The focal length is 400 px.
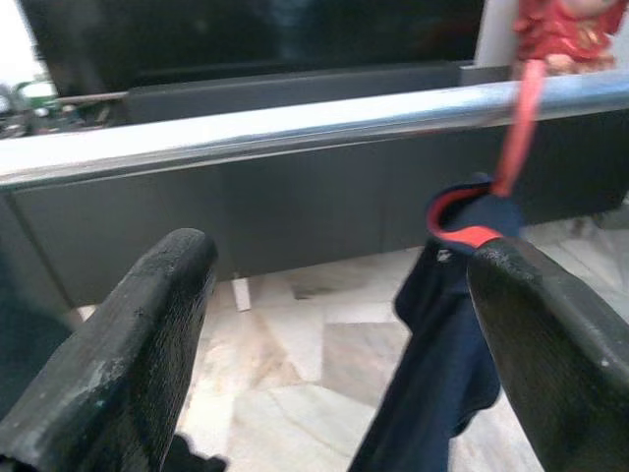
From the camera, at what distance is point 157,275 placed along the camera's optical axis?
0.07 meters

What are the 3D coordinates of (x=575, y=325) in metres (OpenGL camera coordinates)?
(0.042, -0.014, -0.065)

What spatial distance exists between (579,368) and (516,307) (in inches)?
0.72

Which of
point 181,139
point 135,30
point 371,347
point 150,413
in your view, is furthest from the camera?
point 371,347

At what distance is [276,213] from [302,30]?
44.0 centimetres

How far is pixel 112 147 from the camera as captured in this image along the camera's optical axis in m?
0.17

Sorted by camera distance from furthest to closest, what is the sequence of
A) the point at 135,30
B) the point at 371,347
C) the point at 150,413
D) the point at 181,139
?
the point at 371,347 > the point at 135,30 > the point at 181,139 > the point at 150,413

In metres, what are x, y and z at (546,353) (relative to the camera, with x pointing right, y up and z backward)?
(0.041, -0.020, -0.071)

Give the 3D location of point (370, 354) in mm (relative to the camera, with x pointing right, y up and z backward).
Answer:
(146, -308, -1061)

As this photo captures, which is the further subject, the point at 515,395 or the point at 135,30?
the point at 135,30

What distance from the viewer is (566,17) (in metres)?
1.00

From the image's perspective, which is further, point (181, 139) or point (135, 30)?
point (135, 30)

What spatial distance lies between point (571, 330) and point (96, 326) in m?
0.08

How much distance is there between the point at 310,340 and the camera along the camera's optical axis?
1101 millimetres

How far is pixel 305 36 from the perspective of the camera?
3.098 ft

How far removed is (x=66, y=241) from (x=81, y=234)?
35 mm

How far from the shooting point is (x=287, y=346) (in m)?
1.09

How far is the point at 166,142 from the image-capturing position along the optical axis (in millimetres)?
172

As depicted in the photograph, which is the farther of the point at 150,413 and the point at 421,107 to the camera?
the point at 421,107

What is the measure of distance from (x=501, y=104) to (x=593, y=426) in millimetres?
177

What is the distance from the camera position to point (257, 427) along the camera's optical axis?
920 millimetres

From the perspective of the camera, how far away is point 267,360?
105.5 centimetres

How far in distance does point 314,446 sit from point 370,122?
86.6cm
